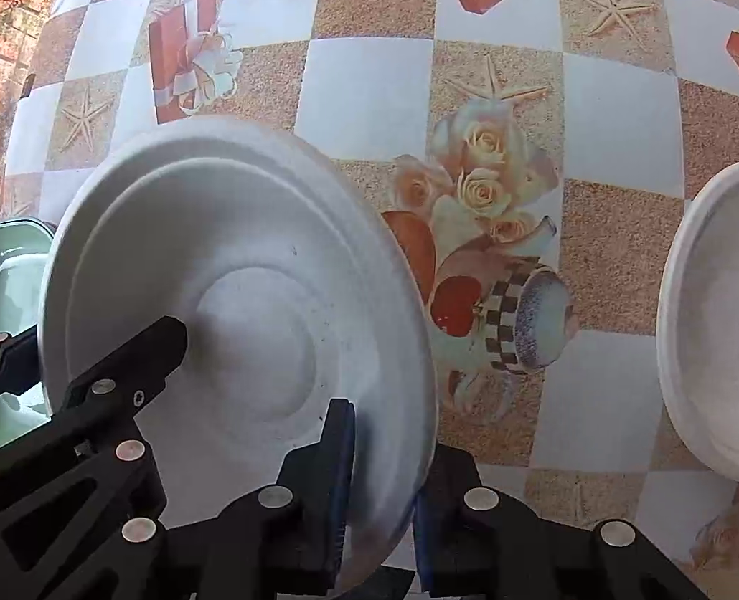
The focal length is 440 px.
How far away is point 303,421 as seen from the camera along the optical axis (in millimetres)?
129

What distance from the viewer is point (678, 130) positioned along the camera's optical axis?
160 millimetres

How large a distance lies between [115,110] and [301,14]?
0.124 meters

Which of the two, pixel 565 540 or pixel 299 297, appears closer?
pixel 565 540

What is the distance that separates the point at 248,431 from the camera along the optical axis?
132mm

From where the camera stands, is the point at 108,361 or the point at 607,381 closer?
the point at 108,361

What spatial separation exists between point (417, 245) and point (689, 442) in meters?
0.138

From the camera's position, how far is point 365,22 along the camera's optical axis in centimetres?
18.7

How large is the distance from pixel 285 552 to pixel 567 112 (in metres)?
0.195

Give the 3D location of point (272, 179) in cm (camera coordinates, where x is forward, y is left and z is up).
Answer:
(9.6, 2.2, 2.7)

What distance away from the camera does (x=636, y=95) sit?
0.164 metres

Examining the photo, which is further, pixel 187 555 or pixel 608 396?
pixel 608 396

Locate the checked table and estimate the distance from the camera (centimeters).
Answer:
[377, 11], 18.5 centimeters

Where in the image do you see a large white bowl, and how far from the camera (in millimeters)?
(245,311), 130 millimeters

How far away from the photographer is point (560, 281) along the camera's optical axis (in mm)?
175

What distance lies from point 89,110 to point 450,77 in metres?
0.218

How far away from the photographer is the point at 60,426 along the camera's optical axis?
2.90 inches

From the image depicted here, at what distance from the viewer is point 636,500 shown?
0.167m

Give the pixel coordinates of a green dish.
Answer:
(3,267)

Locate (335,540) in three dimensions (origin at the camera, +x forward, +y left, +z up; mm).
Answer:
(67, 6, -41)
